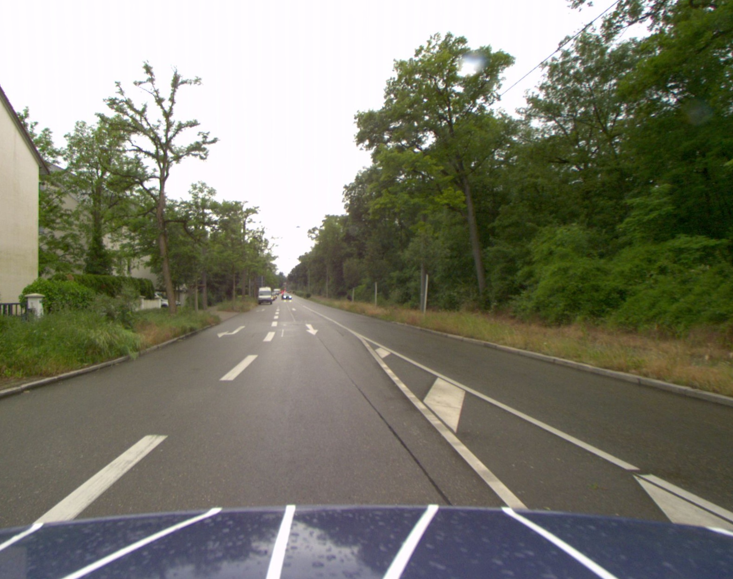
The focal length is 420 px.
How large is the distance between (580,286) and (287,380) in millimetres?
14745

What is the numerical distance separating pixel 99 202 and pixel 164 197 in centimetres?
1195

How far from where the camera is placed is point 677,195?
76.8ft

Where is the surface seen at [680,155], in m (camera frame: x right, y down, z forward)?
(15.17, -6.64, 24.32)

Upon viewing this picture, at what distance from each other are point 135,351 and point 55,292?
21.0ft

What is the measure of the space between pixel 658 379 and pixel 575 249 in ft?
42.0

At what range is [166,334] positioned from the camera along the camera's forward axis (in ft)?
40.5

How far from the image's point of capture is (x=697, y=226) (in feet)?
75.1

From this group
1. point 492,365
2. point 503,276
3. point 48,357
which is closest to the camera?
point 48,357

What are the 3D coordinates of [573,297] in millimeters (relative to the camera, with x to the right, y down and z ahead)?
(8124, 343, 18983)

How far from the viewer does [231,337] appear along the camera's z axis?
15102 millimetres

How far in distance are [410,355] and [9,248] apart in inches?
733

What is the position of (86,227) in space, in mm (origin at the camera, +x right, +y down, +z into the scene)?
(-18196, -4065, 24577)

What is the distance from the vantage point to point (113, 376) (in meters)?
7.99

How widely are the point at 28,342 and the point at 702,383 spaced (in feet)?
38.8

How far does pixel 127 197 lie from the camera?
27017 mm

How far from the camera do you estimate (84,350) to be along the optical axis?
809 cm

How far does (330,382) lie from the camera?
761 cm

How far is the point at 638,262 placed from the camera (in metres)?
18.6

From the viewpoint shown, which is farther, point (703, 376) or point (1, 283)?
point (1, 283)

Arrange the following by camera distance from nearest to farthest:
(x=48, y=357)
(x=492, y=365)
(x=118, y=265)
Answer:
(x=48, y=357), (x=492, y=365), (x=118, y=265)

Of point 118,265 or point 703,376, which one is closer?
point 703,376

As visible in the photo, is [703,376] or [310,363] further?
[310,363]
